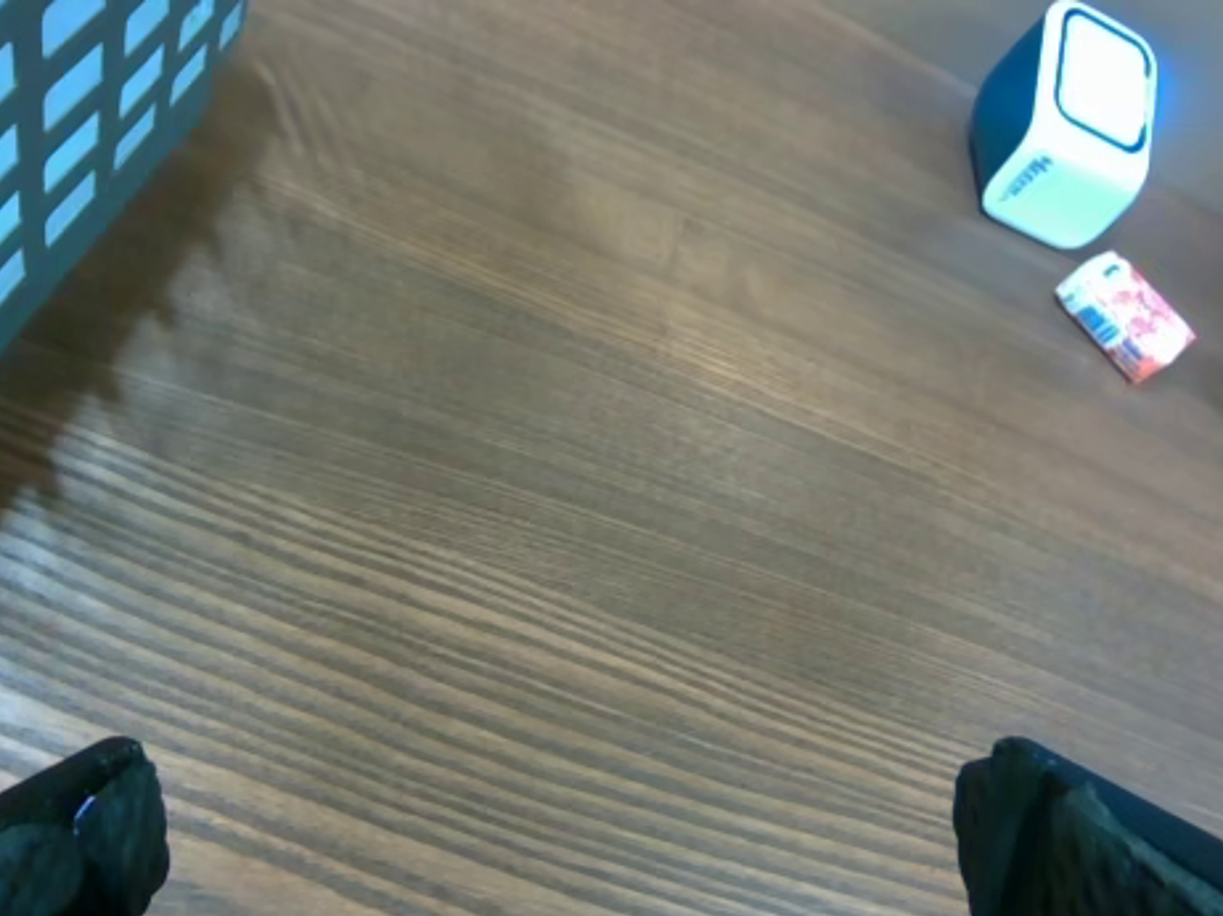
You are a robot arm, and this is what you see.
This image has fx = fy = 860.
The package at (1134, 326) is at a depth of 508 millimetres.
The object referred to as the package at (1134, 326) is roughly 76 millimetres long.
